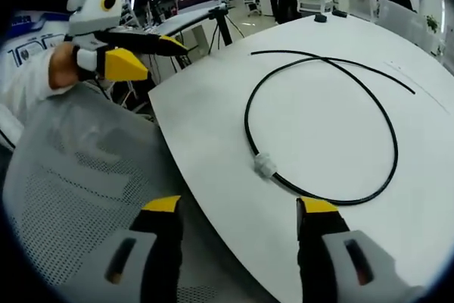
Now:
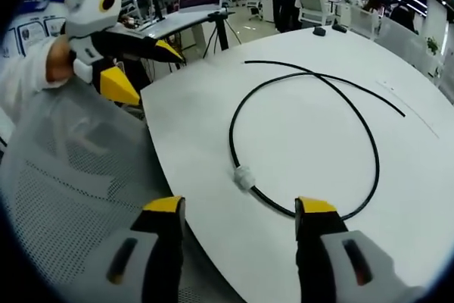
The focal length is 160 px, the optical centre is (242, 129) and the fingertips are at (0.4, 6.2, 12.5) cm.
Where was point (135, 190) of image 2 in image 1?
[151, 189]
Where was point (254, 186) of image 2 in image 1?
[276, 172]
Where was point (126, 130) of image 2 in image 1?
[138, 133]
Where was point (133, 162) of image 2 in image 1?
[147, 162]
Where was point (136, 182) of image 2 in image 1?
[151, 182]
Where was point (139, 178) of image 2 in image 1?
[154, 177]
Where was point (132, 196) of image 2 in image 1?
[147, 196]
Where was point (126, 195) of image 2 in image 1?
[142, 195]
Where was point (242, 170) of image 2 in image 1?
[262, 158]
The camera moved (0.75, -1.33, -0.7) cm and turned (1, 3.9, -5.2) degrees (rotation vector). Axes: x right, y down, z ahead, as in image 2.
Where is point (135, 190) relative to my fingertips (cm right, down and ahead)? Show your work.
Same point in image 1: (151, 189)
Lens distortion: too large to triangulate
Estimated depth ~ 18.1 cm
Right of the camera ~ -15.4 cm
Down from the camera ~ 8.9 cm
Offset = (right, down, depth) - fingertips = (-15.4, 8.9, 18.1) - (0.4, 6.2, 12.5) = (-15.8, 2.7, 5.6) cm
Would closing now pinch that exact spot? no
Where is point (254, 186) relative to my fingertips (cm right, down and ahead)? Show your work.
Same point in image 1: (276, 172)
Lens distortion: small
Without the rotation = (276, 172) rotated by (-1, -3.9, 5.2) degrees = (261, 177)
Shift in y = 177 - 186 = -9 px, too small to triangulate
Estimated depth ~ 20.2 cm
Right of the camera ~ 1.6 cm
Down from the camera ~ 7.6 cm
Offset = (right, down, depth) - fingertips = (1.6, 7.6, 20.2) - (0.4, 6.2, 12.5) = (1.2, 1.4, 7.7) cm
Would closing now pinch that exact spot? no
